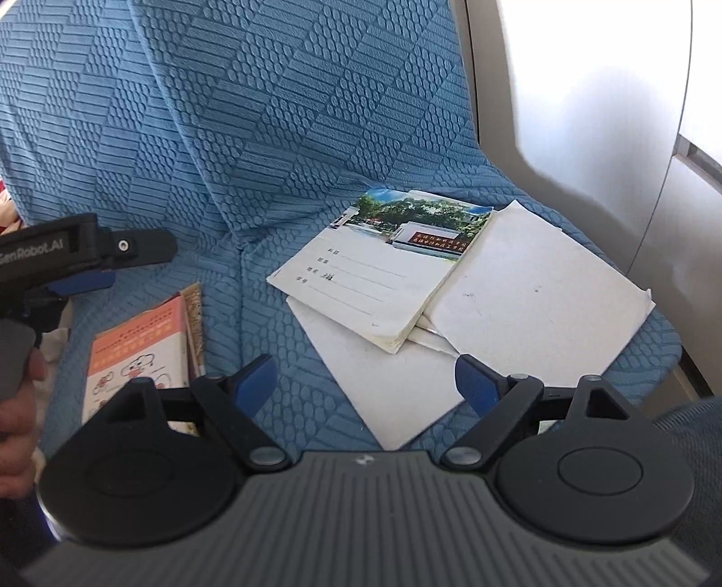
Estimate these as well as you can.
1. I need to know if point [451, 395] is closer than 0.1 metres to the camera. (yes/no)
No
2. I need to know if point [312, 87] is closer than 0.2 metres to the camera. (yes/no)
No
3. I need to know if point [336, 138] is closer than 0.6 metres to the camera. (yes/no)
Yes
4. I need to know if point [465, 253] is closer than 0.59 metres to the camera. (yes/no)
Yes
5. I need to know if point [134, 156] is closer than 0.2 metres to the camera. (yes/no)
No
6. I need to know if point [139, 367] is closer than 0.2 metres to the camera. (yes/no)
No
